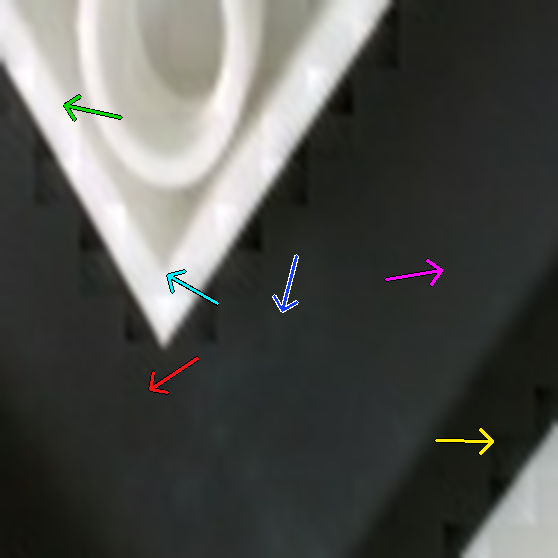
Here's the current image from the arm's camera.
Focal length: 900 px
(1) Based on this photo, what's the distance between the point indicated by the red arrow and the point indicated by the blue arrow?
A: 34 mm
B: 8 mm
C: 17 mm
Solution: A: 34 mm
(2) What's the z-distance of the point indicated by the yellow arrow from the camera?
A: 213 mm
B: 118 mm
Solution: A: 213 mm
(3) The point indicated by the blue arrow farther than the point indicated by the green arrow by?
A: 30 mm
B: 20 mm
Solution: A: 30 mm
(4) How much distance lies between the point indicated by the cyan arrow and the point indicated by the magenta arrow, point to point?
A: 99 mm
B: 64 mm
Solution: B: 64 mm
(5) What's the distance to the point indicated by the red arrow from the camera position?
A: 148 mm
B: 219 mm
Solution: B: 219 mm
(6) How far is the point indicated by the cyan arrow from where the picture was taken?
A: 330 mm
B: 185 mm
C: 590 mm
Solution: B: 185 mm
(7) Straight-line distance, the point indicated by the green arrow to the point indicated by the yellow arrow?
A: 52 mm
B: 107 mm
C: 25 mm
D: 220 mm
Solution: B: 107 mm
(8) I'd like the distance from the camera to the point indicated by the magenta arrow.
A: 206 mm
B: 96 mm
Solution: A: 206 mm
